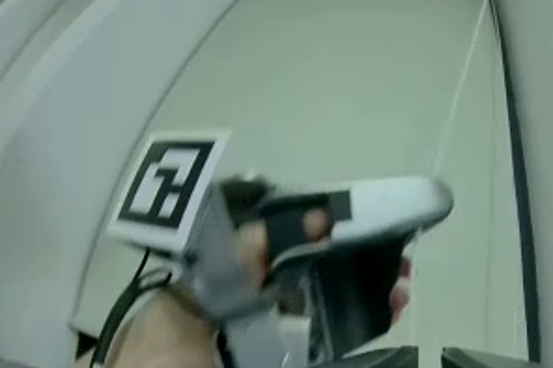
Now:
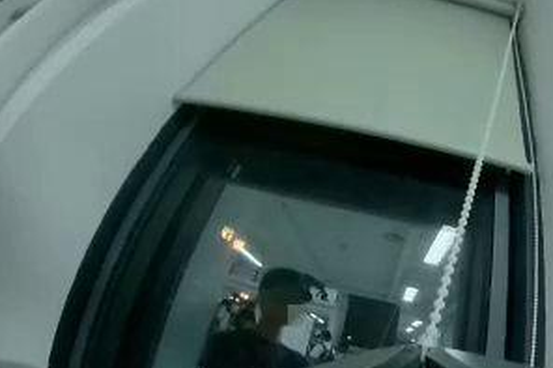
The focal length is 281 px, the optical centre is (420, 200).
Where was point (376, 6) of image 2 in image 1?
out of view
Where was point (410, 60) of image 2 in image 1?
[399, 22]
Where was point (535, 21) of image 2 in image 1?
out of view
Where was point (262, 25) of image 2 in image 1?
out of view
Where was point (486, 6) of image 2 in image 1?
out of view
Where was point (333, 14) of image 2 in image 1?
out of view
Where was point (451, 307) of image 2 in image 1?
hidden
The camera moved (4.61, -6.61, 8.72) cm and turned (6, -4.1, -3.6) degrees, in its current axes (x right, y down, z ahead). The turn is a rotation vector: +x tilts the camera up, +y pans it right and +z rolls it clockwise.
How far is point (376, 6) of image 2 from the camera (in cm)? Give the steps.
Same point in image 1: out of view, so can't triangulate
Estimated depth ≈ 74.2 cm
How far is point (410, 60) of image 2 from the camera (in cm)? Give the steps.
Same point in image 1: (399, 22)
Lens distortion: too large to triangulate
Estimated depth ≈ 62.3 cm
